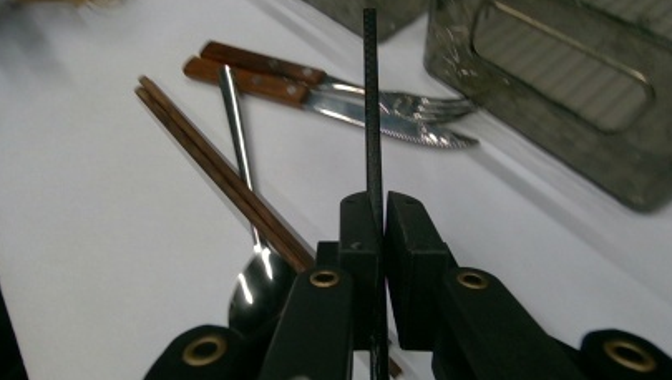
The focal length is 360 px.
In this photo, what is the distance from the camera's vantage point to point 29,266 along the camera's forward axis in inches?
7.85

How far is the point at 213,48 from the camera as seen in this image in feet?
0.848

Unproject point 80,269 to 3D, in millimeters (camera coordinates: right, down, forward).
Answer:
(-137, 43, 194)

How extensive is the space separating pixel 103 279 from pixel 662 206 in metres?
0.279

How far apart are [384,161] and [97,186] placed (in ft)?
0.575

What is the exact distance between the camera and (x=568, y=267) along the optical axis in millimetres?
159

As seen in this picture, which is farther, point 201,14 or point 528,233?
point 201,14

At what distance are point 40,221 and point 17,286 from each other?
39 millimetres

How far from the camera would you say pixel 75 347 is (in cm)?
17.2

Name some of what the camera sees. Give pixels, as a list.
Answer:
- thin black stick (370,95)

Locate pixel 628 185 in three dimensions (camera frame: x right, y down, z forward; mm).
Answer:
(135, -2, 163)

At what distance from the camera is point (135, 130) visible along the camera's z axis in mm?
243

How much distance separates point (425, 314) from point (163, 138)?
21.7 cm

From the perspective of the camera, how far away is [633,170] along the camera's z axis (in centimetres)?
15.6

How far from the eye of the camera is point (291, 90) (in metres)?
0.229

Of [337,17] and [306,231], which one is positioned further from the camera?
[337,17]

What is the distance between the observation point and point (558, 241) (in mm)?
166

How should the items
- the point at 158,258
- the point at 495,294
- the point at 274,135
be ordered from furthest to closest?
the point at 274,135 > the point at 158,258 > the point at 495,294
